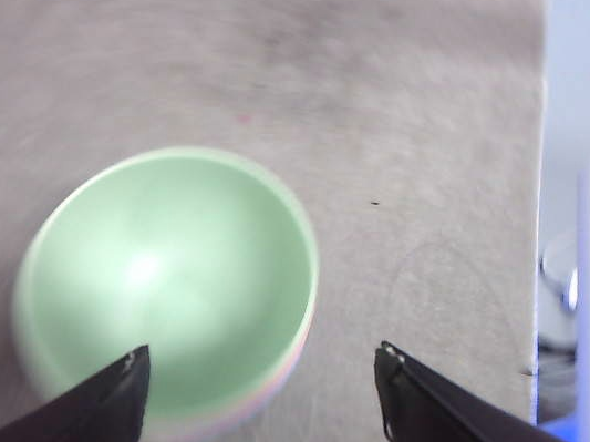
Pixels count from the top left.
To grasp the green bowl at pixel (167, 285), the jaws have to slide left.
In the gripper's forward direction, the gap from the tips to the green bowl at pixel (167, 285) measures 18 centimetres.
